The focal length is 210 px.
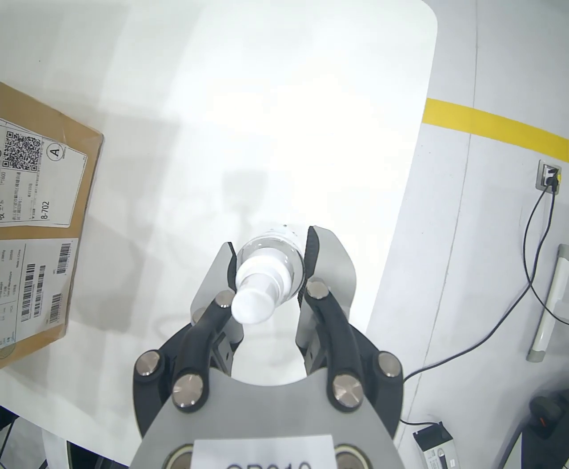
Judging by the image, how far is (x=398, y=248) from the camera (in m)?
0.83

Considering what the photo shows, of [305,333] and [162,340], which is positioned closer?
[305,333]

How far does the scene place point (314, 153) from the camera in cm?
20.5

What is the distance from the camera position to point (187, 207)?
219 mm

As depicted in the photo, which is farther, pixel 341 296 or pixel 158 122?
pixel 158 122

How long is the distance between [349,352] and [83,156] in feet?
0.89

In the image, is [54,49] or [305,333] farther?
[54,49]

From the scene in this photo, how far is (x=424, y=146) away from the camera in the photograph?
803mm

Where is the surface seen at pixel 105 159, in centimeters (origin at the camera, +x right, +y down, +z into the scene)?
(-17.3, -8.2, 22.0)

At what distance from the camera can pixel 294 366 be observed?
0.738 ft

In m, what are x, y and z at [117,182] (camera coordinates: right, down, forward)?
(-0.161, -0.058, 0.222)

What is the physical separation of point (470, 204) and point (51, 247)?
120.8 cm

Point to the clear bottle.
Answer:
(266, 270)

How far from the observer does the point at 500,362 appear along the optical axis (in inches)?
31.54

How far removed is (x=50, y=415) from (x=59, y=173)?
1.022 feet

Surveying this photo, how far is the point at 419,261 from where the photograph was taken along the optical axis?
2.762 ft

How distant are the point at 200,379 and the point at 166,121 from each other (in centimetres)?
23.5

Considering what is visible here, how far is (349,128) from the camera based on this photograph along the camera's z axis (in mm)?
201
